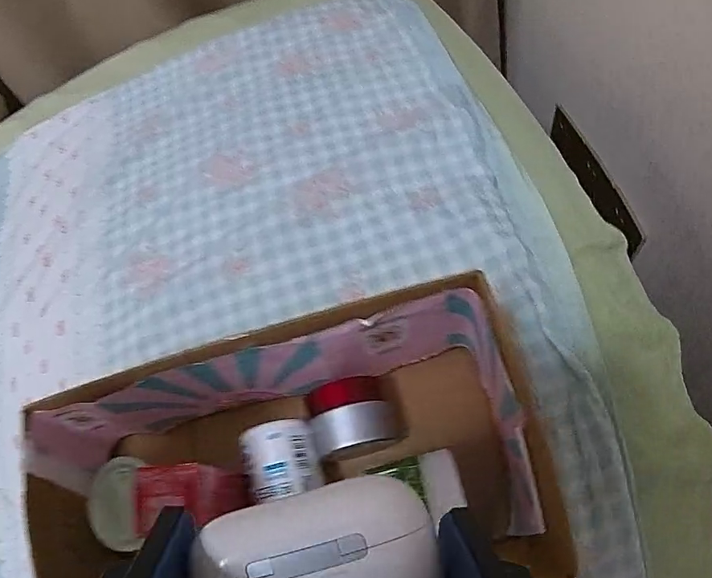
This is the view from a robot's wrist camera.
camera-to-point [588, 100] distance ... 66.5 centimeters
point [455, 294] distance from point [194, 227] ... 28.1 centimeters
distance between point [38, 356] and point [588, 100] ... 81.2 centimeters
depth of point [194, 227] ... 46.1 centimeters
